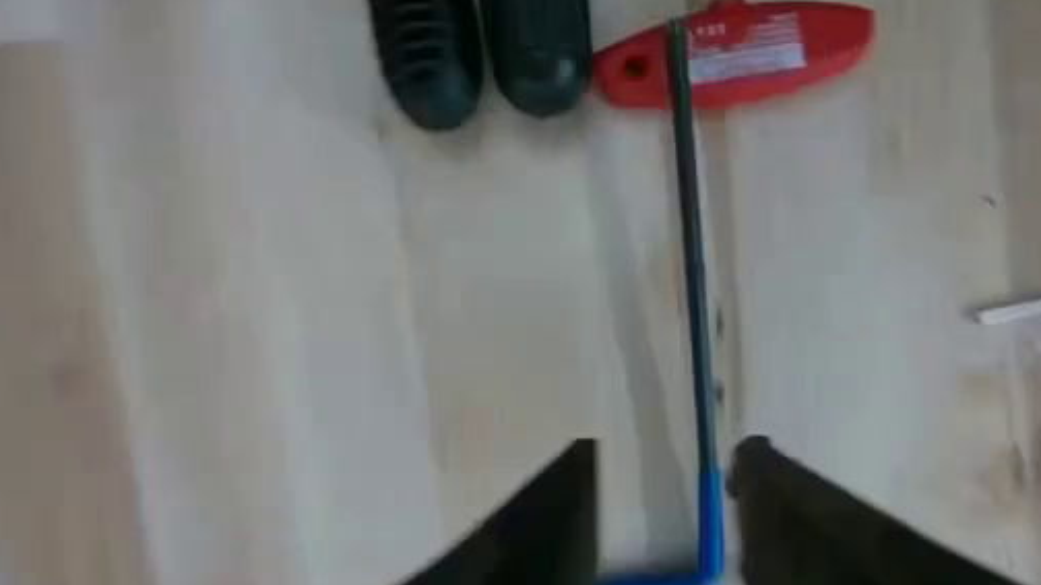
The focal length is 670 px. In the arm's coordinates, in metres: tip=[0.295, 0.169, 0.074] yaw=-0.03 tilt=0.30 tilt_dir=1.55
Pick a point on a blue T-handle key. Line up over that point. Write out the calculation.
Blue T-handle key: pixel (709, 519)
Where the gripper would land: (642, 396)
Offset right in the image ≈ 0.020 m
Offset up in the image ≈ -0.037 m
Image right, in the arm's axes = (cos(yaw), sin(yaw)) = (cos(-0.03), sin(-0.03)) = (1.000, -0.030)
Image up, in the arm's axes = (-sin(yaw), cos(yaw)) = (0.030, 1.000)
Move = offset right × image right + offset up × image up = 0.020 × (1.000, -0.030) + (-0.037) × (0.030, 1.000) = (0.019, -0.038) m
New position = tip + move = (0.295, 0.169) + (0.019, -0.038) = (0.314, 0.131) m
Distance to move = √(0.019² + (-0.038)²) = 0.042 m
Lined up already (within 0.02 m)? 0.042 ≥ 0.02, so no
